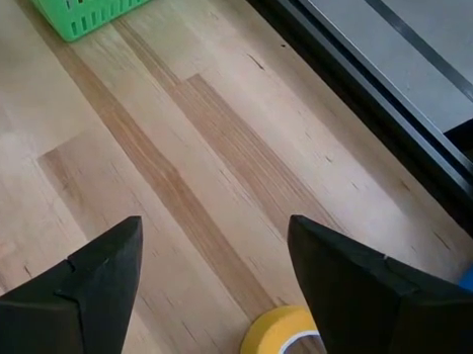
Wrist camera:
[request] What forward advance puts the fingertips level with the yellow tape roll at (x=285, y=332)? I need it in inches.
[reply] 0.8
[request] Exercise: find the lateral displacement from the fingertips to the yellow tape roll at (x=285, y=332). I need it in inches.
[reply] 1.3 to the right
